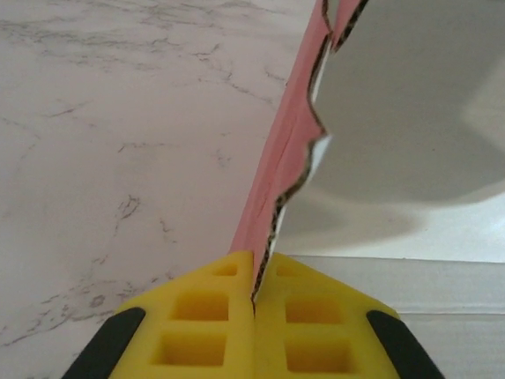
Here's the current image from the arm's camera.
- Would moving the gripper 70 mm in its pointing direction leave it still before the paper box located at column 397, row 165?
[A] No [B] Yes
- A
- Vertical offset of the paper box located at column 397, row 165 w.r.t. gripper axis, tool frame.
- Up by 9 mm.
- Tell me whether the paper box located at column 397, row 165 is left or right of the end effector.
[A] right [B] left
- A
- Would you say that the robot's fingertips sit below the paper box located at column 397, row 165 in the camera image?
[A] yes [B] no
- A
